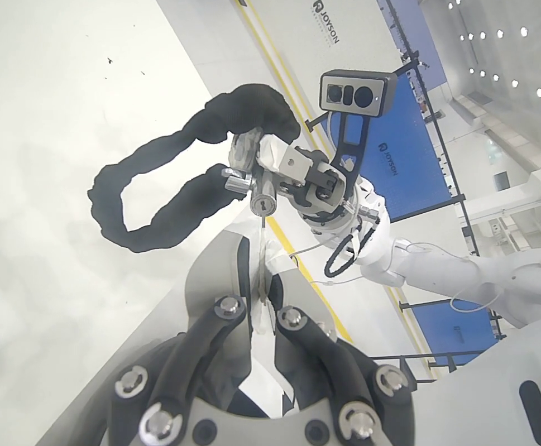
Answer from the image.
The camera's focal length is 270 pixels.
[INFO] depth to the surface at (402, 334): 147.0 in
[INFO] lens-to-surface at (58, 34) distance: 17.2 in
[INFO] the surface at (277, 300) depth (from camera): 4.1 in
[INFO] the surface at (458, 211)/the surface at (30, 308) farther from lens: the surface at (458, 211)
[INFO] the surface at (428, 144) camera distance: 109.9 in
